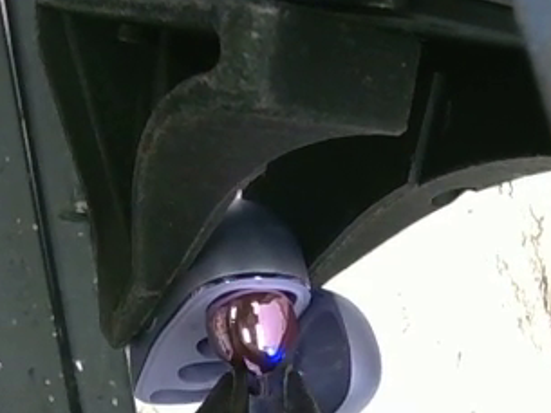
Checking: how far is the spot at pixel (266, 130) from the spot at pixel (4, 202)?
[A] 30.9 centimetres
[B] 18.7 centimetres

A

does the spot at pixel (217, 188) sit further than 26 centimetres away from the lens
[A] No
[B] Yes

A

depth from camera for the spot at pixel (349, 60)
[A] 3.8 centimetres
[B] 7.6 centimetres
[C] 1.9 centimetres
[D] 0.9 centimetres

B

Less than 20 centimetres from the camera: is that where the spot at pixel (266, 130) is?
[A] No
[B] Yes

B

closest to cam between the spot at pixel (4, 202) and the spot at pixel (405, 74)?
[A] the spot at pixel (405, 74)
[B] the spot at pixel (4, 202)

A

